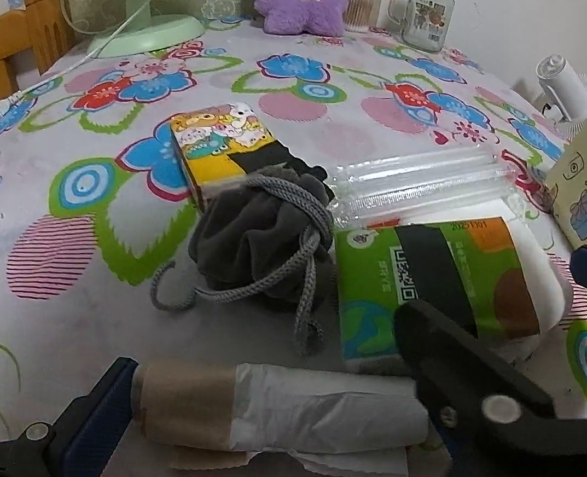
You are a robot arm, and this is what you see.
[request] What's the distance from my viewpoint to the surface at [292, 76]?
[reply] 30.5 cm
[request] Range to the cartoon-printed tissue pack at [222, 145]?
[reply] 16.7 cm
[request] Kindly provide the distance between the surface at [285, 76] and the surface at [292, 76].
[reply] 0.7 cm
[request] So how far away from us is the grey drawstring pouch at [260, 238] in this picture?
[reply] 11.4 cm
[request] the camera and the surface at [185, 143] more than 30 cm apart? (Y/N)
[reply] N
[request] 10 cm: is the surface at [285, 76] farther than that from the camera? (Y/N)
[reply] Y
